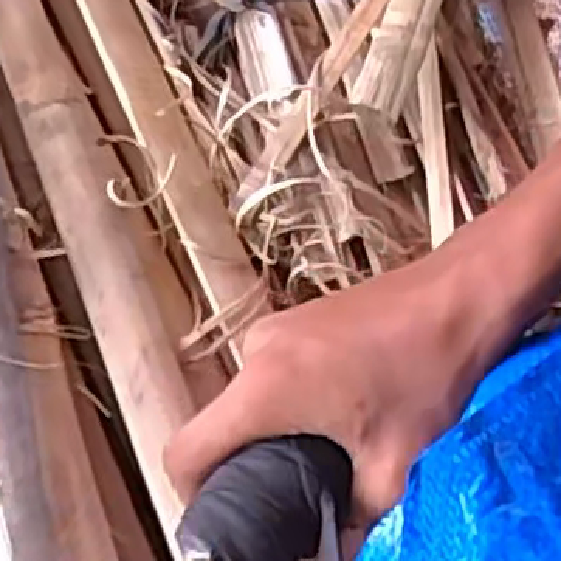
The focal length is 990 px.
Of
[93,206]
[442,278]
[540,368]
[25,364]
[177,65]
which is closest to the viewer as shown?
[540,368]

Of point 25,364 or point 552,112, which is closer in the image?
point 25,364

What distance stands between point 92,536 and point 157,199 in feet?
0.523

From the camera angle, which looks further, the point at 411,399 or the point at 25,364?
the point at 25,364

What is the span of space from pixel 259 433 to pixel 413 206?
22.0 centimetres

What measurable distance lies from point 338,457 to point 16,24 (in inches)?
11.55

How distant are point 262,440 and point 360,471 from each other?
35 mm

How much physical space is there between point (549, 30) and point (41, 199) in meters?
0.319

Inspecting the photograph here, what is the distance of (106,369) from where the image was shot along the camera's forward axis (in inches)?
18.44

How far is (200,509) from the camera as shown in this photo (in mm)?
340

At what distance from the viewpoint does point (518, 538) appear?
295 millimetres

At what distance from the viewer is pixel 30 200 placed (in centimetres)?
49.6

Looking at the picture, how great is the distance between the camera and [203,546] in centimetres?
33.2

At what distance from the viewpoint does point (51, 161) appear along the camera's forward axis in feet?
1.619

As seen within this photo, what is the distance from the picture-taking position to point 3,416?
0.433 m

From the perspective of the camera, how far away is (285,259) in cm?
51.3

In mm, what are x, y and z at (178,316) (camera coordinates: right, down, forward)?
(-47, 16, 488)

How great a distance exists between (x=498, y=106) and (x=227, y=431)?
0.313m

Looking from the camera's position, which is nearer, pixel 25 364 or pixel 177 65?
pixel 25 364

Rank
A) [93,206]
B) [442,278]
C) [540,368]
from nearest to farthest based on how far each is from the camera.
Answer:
[540,368]
[442,278]
[93,206]

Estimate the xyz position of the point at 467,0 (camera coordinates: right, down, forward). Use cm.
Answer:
(11.5, -17.2, 58.9)

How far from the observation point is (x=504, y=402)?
1.029 feet

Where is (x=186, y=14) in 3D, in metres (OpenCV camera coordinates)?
(-0.055, -0.154, 0.570)
